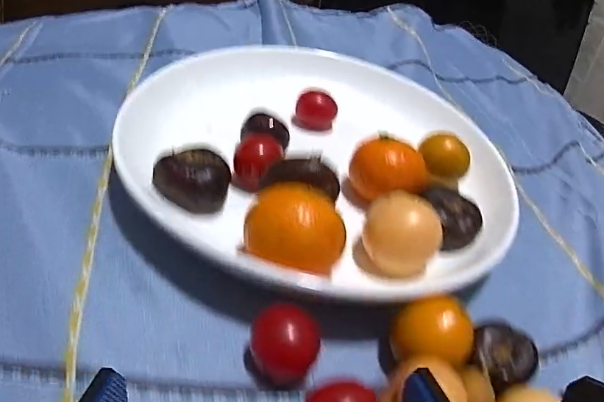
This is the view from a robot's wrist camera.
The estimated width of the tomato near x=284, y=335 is 3 centimeters.
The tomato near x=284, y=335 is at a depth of 18 centimeters.
